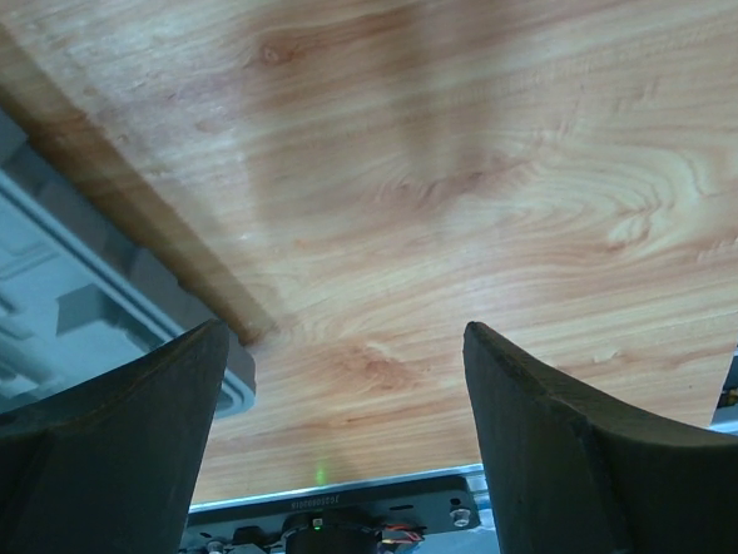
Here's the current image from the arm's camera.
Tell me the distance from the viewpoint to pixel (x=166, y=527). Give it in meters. ~0.105 m
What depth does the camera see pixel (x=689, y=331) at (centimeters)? ~21.3 cm
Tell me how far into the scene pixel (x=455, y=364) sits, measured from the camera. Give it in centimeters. ~22.6 cm
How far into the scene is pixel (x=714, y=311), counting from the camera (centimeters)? ~20.4 cm
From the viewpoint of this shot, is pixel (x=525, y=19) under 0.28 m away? yep
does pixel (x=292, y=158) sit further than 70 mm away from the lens yep
